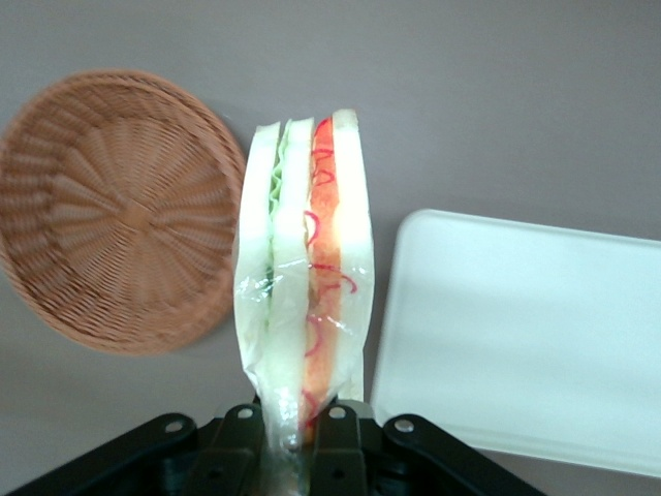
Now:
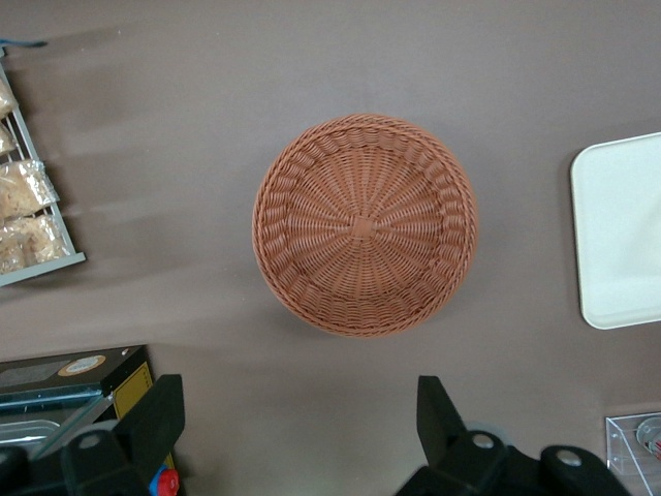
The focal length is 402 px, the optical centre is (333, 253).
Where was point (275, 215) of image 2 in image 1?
[32, 165]
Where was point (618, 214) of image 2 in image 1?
[442, 301]
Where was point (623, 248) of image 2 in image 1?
[438, 343]
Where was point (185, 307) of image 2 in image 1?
out of view
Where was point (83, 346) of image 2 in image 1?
out of view
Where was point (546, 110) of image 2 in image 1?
[392, 151]
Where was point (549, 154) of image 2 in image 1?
[382, 204]
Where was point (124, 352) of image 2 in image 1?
out of view
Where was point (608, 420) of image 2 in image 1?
out of view
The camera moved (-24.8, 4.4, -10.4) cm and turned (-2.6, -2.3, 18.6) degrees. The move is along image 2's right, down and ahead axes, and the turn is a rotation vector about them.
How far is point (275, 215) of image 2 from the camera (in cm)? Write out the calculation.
Match in image 1: (32, 165)
Lens distortion: small
Corrected for the turn = (32, 165) rotated by (2.6, 2.3, -18.6) degrees = (40, 245)
Parallax in x = 40 - 275 = -235 px
Pixels from centre = 40 - 333 = -293 px
Depth = (focal length * move right - pixels from centre * move ahead) / parallax = (402 * (-24.8) - (-293) * (-10.4)) / (-235) = (-9969.6 - 3047.2) / (-235) = -13016.8 / (-235) = 55.4 cm
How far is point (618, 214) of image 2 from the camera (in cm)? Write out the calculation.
Match in image 1: (442, 301)
Lens distortion: small
Corrected for the turn = (442, 301) rotated by (2.6, 2.3, -18.6) degrees = (466, 243)
Parallax in x = 466 - 618 = -152 px
Pixels from centre = 466 - 333 = 133 px
Depth = (focal length * move right - pixels from centre * move ahead) / parallax = (402 * (-24.8) - 133 * (-10.4)) / (-152) = (-9969.6 - (-1383.2)) / (-152) = -8586.4 / (-152) = 56.5 cm
